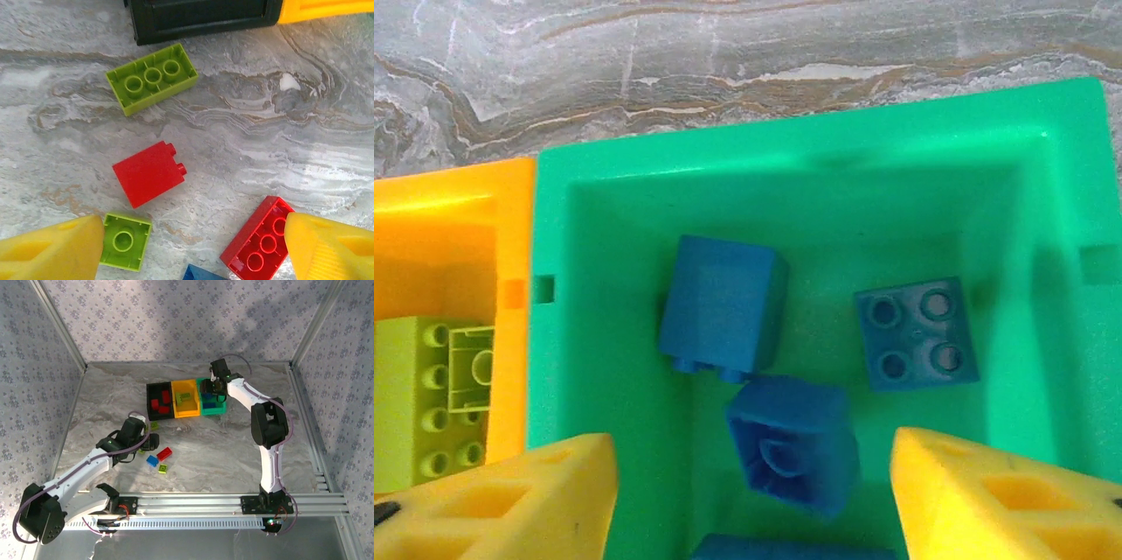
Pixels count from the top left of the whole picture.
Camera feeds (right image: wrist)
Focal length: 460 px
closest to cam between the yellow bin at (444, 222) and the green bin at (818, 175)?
green bin
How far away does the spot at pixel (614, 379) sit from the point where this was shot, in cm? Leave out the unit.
12.4
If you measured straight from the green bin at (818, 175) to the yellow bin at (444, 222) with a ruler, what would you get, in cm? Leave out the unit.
11.6
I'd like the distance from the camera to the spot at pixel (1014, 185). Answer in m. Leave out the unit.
0.104
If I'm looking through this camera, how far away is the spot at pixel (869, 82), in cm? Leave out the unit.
17.2
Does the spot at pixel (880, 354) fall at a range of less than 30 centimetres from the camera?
yes
